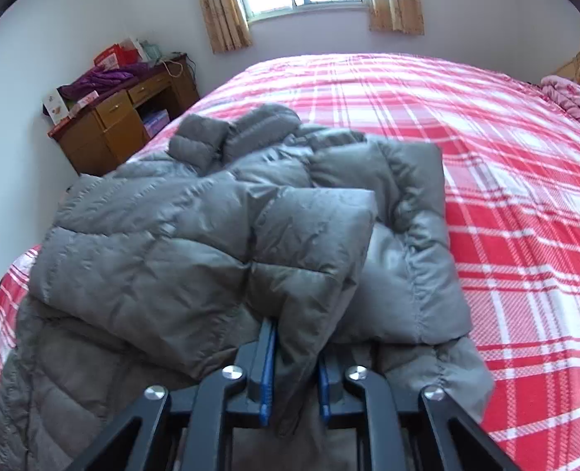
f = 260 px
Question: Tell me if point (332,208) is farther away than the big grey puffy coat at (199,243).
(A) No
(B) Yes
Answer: A

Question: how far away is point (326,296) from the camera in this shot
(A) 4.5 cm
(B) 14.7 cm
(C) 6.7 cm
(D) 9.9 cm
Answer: D

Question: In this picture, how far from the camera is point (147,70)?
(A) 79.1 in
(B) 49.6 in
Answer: B

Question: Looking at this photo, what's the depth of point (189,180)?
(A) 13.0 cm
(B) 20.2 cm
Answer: B

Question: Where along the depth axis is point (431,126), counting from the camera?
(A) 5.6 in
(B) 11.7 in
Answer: B

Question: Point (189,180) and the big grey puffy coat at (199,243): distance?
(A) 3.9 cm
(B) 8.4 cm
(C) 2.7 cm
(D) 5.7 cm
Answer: B

